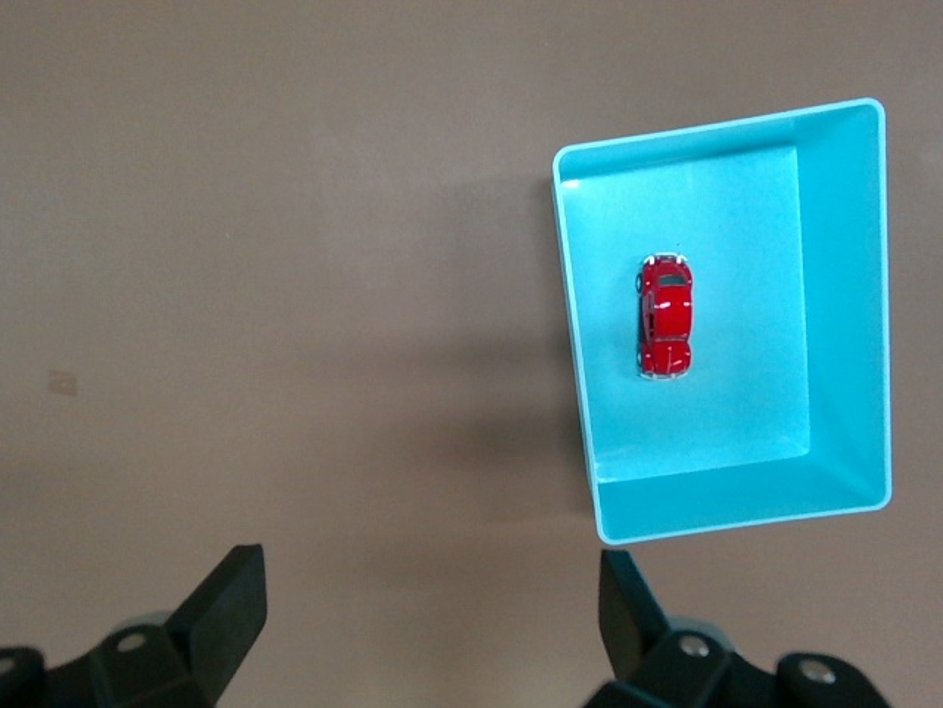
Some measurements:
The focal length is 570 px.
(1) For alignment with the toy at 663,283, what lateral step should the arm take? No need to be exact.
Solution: Roughly 18 centimetres right for the toy at 663,283.
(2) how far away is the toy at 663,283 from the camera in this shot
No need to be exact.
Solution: Looks like 50 centimetres.
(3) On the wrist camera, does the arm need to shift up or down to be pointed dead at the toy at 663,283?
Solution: Shift up.
